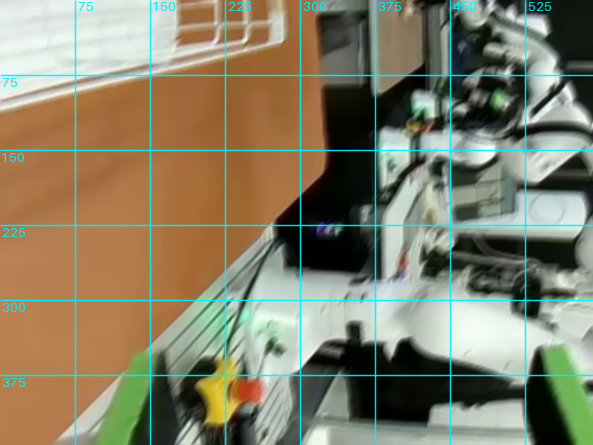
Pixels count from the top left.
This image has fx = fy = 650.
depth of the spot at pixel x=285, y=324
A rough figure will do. About 1067mm.
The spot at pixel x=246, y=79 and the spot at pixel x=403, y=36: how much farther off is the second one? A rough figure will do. About 1098mm.
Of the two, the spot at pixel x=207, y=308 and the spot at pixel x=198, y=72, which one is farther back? The spot at pixel x=207, y=308.
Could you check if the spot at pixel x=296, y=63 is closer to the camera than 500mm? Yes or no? No.
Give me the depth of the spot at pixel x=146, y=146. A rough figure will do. About 642mm.
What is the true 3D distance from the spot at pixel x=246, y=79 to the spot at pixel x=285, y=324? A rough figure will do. About 418mm.
